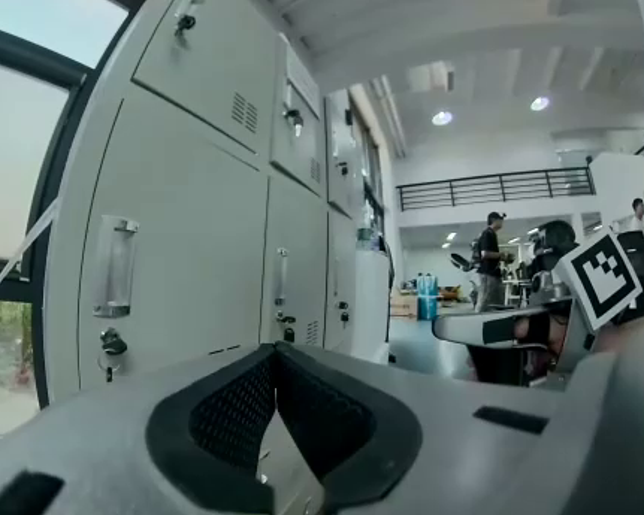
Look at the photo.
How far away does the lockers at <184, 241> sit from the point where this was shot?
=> 25.4cm.
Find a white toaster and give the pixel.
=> White toaster not visible.
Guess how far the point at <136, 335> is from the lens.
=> 19.5cm.
